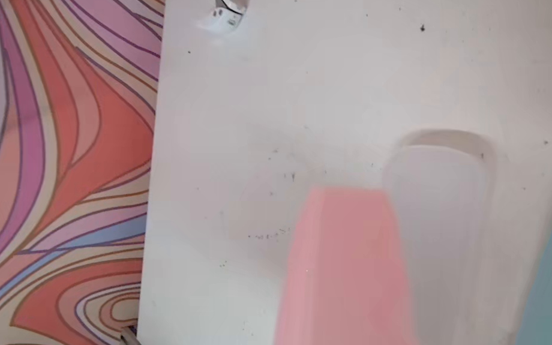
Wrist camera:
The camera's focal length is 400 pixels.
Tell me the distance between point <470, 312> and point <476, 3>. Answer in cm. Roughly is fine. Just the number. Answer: 18
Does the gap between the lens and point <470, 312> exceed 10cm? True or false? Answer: true
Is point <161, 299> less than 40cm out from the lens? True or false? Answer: false
